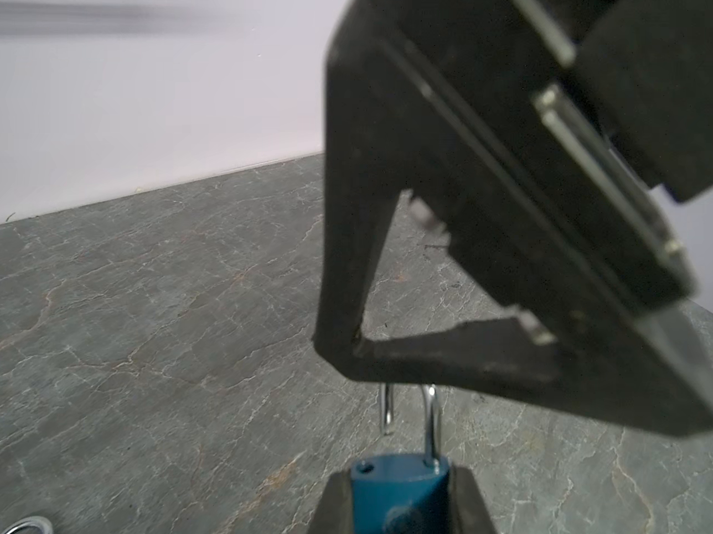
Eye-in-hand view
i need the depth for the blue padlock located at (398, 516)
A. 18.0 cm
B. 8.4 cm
B
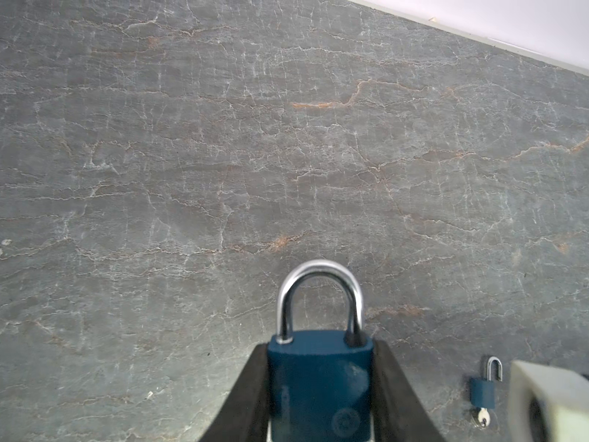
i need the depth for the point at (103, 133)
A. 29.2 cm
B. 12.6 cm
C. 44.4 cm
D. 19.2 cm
A
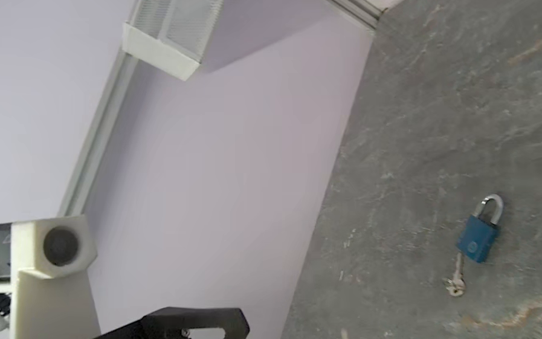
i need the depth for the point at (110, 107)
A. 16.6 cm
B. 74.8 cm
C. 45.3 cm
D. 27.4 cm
B
